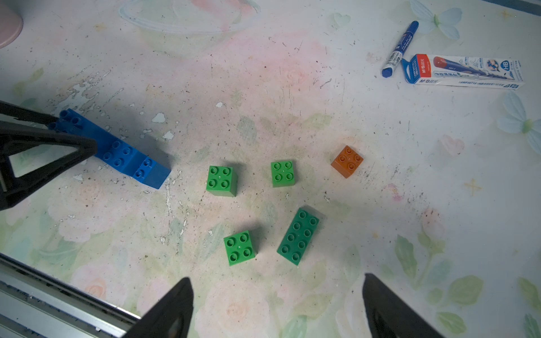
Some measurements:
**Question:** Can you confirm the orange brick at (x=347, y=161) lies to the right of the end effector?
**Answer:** yes

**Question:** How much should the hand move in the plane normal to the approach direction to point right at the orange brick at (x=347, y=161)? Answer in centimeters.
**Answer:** To center the orange brick at (x=347, y=161) on the tool axis, the gripper moves 10.6 cm to the right and 2.0 cm down.

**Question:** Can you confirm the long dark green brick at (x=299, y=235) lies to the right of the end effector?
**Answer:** yes

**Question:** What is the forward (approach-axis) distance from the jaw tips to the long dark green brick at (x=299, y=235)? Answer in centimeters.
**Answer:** 12.8 cm.

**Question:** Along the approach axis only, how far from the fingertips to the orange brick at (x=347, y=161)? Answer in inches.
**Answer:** 7.6 in or so.

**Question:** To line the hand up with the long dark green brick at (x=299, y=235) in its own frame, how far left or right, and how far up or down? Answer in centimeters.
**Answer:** It's 3.3 cm to the right and 9.2 cm down.

